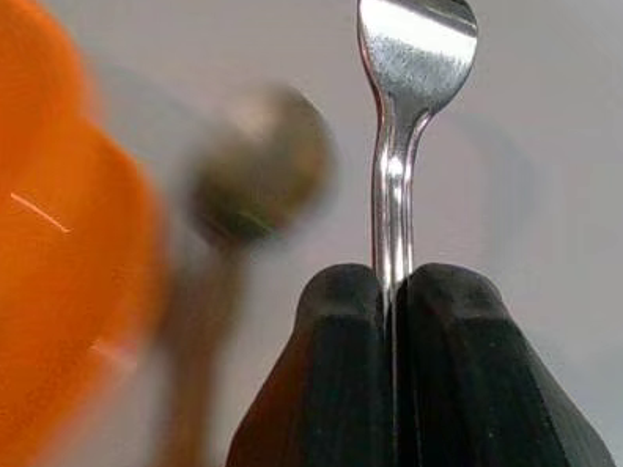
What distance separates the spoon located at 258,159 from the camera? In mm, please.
210 mm
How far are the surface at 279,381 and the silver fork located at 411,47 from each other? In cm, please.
7 cm
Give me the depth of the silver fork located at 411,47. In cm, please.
12 cm
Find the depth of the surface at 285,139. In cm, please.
22 cm
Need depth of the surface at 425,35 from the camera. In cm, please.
12 cm
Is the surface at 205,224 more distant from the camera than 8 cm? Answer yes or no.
yes
